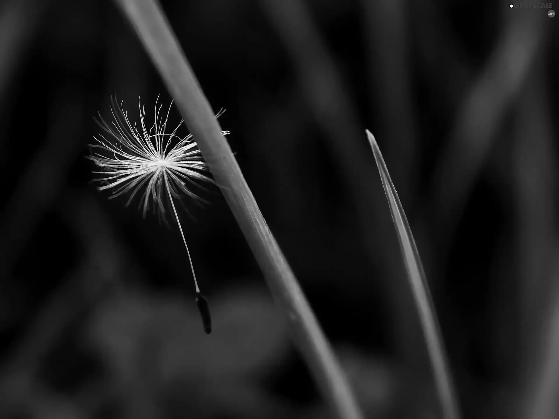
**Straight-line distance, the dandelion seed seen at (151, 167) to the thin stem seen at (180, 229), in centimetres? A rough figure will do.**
2 centimeters

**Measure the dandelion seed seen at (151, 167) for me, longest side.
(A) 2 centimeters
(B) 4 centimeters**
(A) 2 centimeters

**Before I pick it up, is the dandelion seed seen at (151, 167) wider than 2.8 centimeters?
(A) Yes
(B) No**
(B) No

